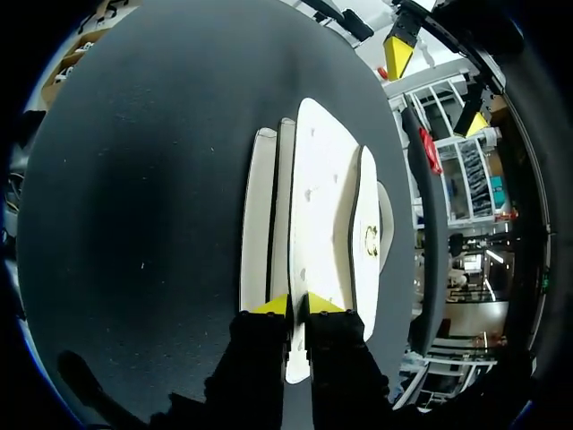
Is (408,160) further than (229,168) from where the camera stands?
Yes

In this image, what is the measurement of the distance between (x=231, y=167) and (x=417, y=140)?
110.3 centimetres

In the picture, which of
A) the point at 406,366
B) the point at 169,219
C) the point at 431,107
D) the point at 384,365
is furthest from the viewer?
the point at 431,107

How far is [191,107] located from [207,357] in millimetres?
207

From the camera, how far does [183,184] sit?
118mm

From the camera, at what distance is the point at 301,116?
114mm

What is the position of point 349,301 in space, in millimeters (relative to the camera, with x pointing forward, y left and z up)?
(131, -39, -59)

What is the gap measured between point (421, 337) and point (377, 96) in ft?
3.72

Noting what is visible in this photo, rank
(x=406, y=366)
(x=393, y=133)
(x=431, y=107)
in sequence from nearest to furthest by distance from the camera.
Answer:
1. (x=393, y=133)
2. (x=406, y=366)
3. (x=431, y=107)

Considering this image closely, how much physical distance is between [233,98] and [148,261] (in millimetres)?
160

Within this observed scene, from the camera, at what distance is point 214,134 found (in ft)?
0.44

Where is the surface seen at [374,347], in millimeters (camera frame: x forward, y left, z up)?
(268, -140, -225)

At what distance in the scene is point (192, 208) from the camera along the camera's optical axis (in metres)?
0.12

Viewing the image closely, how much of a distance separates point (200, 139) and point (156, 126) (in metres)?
0.04

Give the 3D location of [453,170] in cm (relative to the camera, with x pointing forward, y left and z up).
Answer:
(234.1, -268.3, 89.7)

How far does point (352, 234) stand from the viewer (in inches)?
5.01

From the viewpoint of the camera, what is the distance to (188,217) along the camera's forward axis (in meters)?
0.12

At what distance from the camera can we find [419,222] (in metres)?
2.29

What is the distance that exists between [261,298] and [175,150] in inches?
5.05

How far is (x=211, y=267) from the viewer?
0.414ft

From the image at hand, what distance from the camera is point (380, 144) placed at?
1.153ft

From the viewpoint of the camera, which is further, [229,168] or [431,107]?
[431,107]

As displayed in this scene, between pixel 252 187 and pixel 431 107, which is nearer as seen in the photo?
pixel 252 187
